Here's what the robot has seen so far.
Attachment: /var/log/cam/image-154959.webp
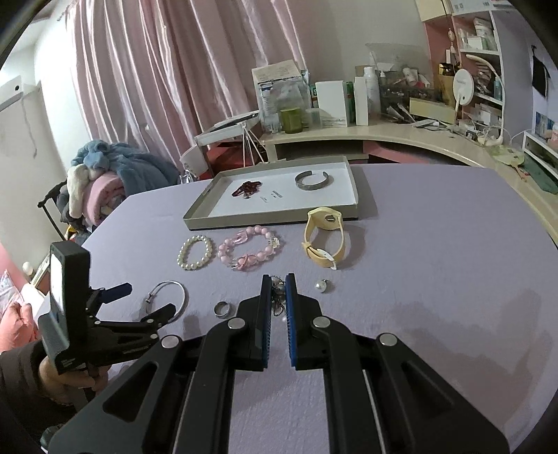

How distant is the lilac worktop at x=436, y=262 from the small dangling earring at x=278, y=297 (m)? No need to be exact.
about 0.21 metres
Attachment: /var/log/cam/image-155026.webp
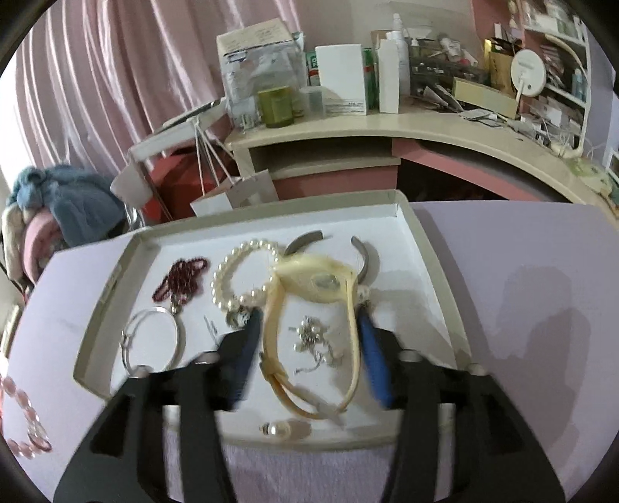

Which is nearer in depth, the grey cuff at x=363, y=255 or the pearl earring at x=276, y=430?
the pearl earring
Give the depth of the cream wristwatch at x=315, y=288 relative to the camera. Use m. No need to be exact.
about 0.13 metres
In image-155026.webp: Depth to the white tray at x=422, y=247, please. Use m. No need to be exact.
about 0.16 metres
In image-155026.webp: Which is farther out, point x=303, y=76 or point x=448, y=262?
point x=303, y=76
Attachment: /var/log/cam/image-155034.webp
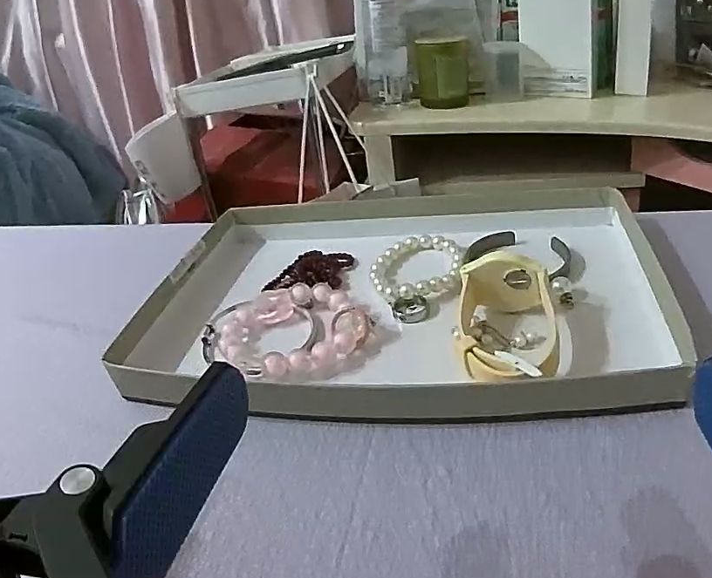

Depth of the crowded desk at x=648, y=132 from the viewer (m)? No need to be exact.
about 0.57 metres
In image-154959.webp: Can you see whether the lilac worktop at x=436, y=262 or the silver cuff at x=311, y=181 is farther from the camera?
the silver cuff
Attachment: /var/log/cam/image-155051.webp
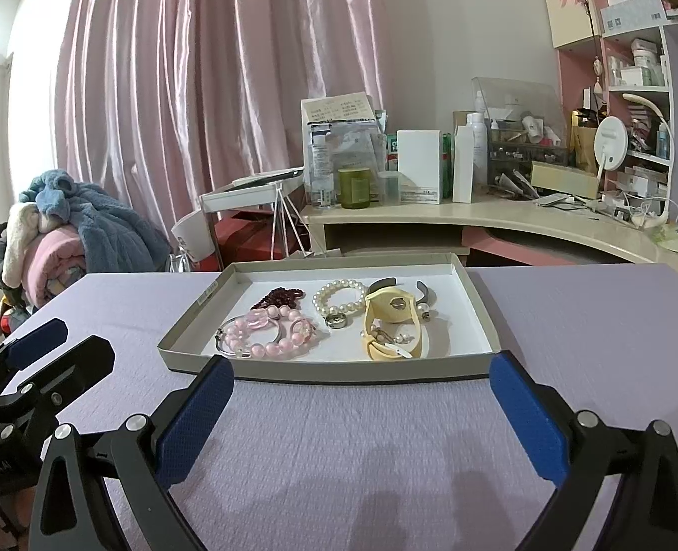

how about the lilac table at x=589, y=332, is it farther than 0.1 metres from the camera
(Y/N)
Y
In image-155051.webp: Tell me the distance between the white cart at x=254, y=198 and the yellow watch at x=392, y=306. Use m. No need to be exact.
about 0.49 metres
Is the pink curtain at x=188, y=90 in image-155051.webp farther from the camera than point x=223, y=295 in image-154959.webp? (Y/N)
Y
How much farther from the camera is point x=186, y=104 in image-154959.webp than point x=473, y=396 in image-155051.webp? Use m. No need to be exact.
0.75 metres
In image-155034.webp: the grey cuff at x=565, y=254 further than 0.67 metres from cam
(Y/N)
N
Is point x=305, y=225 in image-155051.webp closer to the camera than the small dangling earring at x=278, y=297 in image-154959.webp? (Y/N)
N
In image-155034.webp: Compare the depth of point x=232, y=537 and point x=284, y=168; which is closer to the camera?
point x=232, y=537
